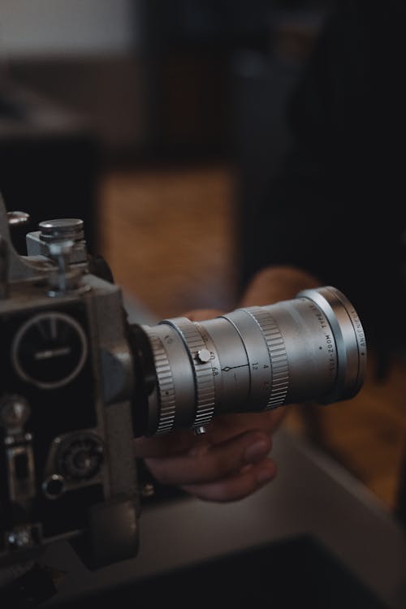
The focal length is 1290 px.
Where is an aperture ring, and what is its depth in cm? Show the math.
Position in the image: (198, 370)
Endpoints: (186, 317), (209, 422)
Span in pixels = √((209 − 186)² + (422 − 317)²) = 107 px
True span ≈ 5.9 cm
Distance = focal length × true span / span in pixels = 1290 × 5.9 / 107 = 71.1 cm
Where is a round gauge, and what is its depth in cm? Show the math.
Position in the image: (49, 350)
Endpoints: (26, 380), (73, 318)
Span in pixels = √((73 − 26)² + (380 − 318)²) = 78 px
True span ≈ 3.7 cm
Distance = focal length × true span / span in pixels = 1290 × 3.7 / 78 = 61.2 cm
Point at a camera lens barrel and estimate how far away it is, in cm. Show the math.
Position in the image: (254, 360)
Endpoints: (152, 386), (363, 333)
Span in pixels = √((363 − 152)² + (386 − 333)²) = 218 px
True span ≈ 12.1 cm
Distance = focal length × true span / span in pixels = 1290 × 12.1 / 218 = 71.6 cm
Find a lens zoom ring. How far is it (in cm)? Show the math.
Position in the image: (163, 386)
Endpoints: (148, 328), (169, 430)
Span in pixels = √((169 − 148)² + (430 − 328)²) = 104 px
True span ≈ 5.6 cm
Distance = focal length × true span / span in pixels = 1290 × 5.6 / 104 = 69.5 cm
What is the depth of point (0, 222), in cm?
64.7
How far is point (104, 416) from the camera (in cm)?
64.7
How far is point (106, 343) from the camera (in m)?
0.63
